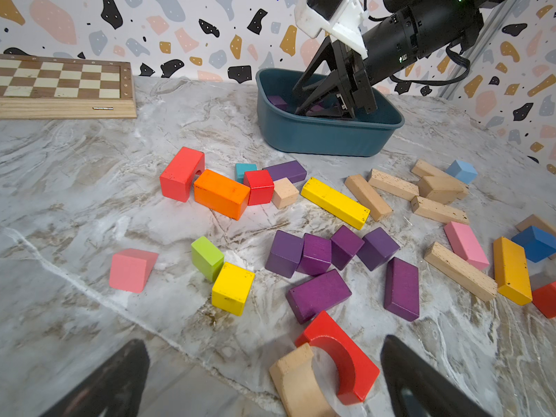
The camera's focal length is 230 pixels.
[request] Determine how far the end effector tips are from the yellow bar at pixel (329, 198). (in cm)
[reply] 24.4
[request] distance from fingertips to the purple bar at pixel (325, 291) in cm?
[reply] 14.4
